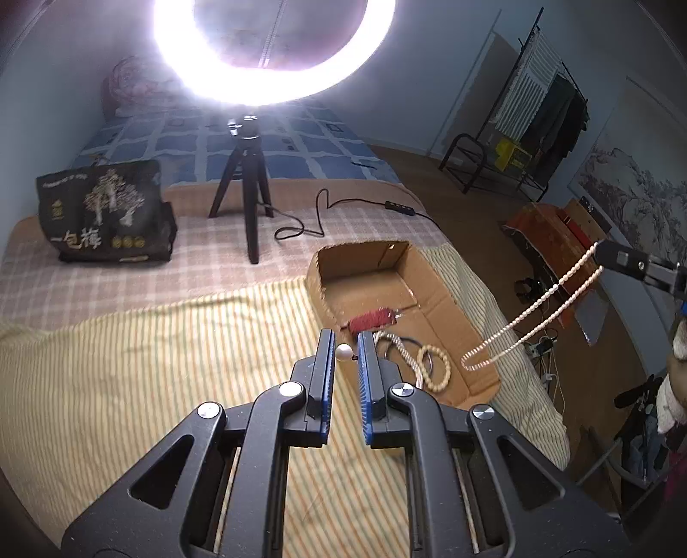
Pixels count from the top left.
- In terms of distance to the camera, which is greater: the open cardboard box near (434, 288) or the tripod near (247, 185)?
- The open cardboard box
- ok so the red tassel near (372, 320) and the surface at (406, 299), which one is further away from the camera in this shot
- The surface at (406, 299)
- Which is the far one, the surface at (503, 386) or the surface at (472, 256)?
- The surface at (472, 256)
- Say the depth of the surface at (199, 207). (Unit: millimeters)
- 406 millimetres
- the surface at (289, 444) vs the surface at (219, 69), which is further away
- The surface at (219, 69)
